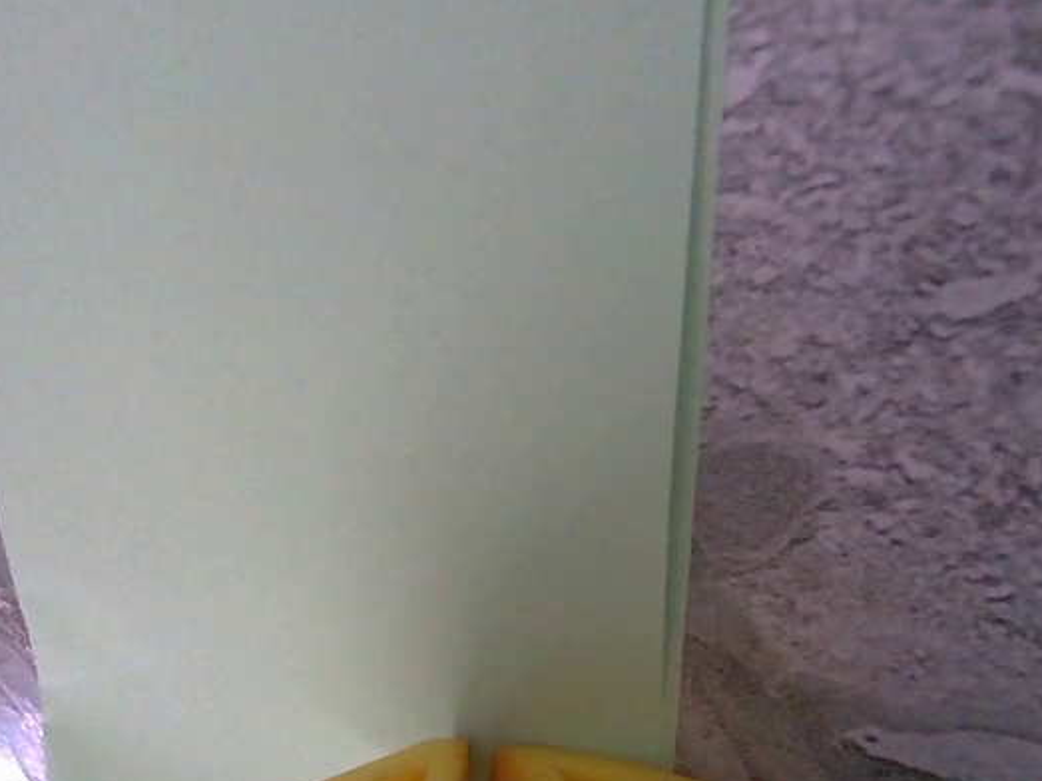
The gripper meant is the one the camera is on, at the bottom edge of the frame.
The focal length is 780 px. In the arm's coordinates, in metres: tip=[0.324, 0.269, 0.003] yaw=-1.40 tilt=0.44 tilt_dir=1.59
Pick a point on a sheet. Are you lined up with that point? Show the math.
Sheet: pixel (323, 355)
Spot straight below the gripper: (511, 769)
Gap right in the image ≈ -0.019 m
Gap up in the image ≈ 0.050 m
Image right, in the arm's axes = (cos(yaw), sin(yaw)) = (cos(-1.40), sin(-1.40)) = (0.170, -0.985)
Image up, in the arm's axes = (-sin(yaw), cos(yaw)) = (0.985, 0.170)
Move = gap right × image right + gap up × image up = -0.019 × (0.170, -0.985) + 0.050 × (0.985, 0.170) = (0.046, 0.027) m
New position = tip + move = (0.324, 0.269) + (0.046, 0.027) = (0.370, 0.296) m
Length of the move = √(0.046² + 0.027²) = 0.053 m
Lined up (within 0.02 m)? 0.053 ≥ 0.02, so no
